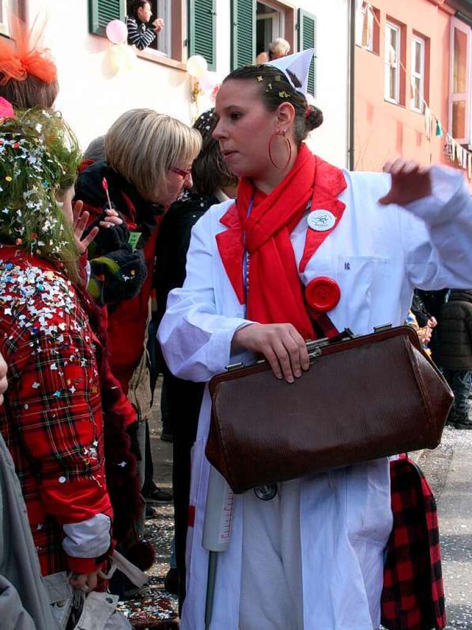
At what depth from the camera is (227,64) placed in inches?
472

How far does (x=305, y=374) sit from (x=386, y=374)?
19cm

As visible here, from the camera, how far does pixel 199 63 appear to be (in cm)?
1090

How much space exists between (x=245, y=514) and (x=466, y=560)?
2744 millimetres

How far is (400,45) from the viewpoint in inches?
703

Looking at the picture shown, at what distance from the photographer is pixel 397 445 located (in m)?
2.10

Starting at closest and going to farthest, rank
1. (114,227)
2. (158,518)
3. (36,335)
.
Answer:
1. (36,335)
2. (114,227)
3. (158,518)

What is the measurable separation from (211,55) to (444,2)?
32.0 feet

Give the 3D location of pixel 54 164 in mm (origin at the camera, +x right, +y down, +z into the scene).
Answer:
(-460, -382, 2299)

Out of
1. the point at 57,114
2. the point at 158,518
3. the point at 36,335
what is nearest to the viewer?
the point at 36,335

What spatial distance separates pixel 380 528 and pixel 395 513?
0.08m

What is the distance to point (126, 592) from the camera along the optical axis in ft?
12.2

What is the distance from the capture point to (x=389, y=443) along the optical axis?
2.10 meters

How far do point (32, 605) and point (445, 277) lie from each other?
1.27 m

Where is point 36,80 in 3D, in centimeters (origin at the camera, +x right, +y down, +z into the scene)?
(-66, -77, 299)

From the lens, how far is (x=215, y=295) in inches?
96.8

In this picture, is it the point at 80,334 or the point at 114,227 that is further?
the point at 114,227

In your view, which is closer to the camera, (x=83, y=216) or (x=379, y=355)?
(x=379, y=355)

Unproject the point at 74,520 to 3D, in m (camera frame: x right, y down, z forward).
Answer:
(-0.38, 0.48, 2.14)

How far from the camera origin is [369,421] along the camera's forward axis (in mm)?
2096

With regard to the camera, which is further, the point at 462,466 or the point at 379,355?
the point at 462,466

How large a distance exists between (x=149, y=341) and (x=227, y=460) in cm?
421

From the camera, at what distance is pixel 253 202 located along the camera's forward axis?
251 centimetres
